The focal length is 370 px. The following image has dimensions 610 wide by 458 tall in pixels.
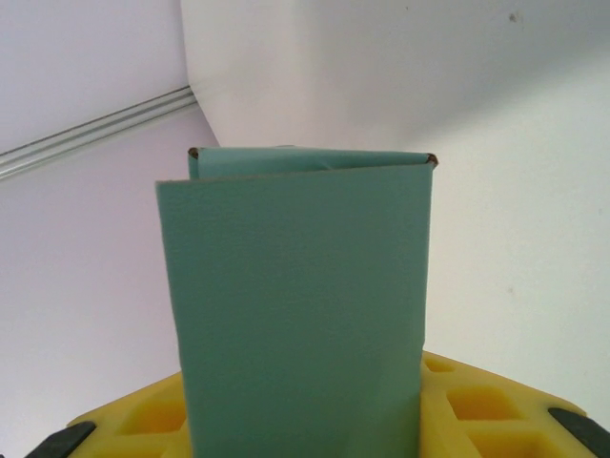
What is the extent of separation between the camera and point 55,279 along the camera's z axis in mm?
674

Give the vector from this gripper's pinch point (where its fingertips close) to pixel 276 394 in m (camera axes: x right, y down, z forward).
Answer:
(-0.006, -0.009, -0.035)

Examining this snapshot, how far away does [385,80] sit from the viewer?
21.1 centimetres

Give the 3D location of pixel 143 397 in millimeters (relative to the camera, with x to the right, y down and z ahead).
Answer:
(-32, 33, 72)

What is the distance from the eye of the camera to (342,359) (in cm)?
6.1

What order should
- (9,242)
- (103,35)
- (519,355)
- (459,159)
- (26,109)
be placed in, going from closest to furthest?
(459,159) → (519,355) → (103,35) → (26,109) → (9,242)

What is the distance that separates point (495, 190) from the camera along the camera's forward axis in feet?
0.58

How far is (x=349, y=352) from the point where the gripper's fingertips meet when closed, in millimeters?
37

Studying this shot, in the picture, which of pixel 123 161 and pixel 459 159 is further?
pixel 123 161

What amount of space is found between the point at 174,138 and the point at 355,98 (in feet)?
1.94

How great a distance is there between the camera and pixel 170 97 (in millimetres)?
740

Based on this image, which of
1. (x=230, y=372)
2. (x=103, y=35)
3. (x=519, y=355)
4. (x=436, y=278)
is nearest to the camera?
(x=230, y=372)

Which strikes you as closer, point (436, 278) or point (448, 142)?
point (448, 142)

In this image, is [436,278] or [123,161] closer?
[436,278]

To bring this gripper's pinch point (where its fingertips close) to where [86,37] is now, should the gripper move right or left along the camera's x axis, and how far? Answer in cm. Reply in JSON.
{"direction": "left", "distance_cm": 30.8}

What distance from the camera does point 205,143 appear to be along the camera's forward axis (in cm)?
76.4

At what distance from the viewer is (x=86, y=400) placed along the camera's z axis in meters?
0.68

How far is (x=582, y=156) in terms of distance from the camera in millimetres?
133

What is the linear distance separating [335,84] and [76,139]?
62.9cm

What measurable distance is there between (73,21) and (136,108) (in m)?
0.25

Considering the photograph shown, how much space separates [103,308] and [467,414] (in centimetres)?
75.6

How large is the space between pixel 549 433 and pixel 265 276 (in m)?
0.05

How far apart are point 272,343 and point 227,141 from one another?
652mm

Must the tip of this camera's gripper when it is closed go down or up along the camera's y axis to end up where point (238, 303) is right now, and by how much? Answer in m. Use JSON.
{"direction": "up", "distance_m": 0.025}

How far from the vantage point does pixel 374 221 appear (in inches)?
2.23

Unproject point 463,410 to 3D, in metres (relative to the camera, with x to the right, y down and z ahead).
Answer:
(0.030, 0.035, 0.071)

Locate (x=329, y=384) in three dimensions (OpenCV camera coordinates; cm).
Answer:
(0.4, 2.6, 6.1)
